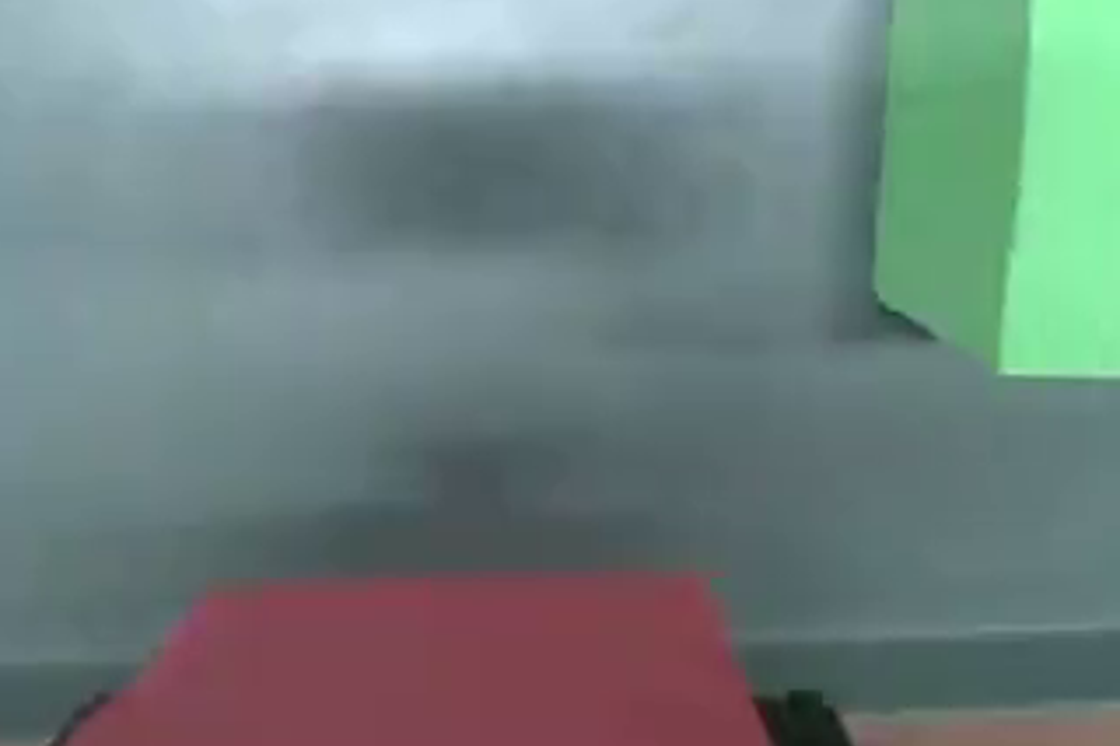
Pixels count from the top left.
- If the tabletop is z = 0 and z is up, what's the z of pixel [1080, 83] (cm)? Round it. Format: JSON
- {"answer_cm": 6}
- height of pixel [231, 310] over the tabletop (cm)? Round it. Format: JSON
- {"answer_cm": 0}
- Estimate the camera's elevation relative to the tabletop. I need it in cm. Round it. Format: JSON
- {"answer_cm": 25}
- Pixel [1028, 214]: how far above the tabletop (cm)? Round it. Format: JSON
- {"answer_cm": 6}
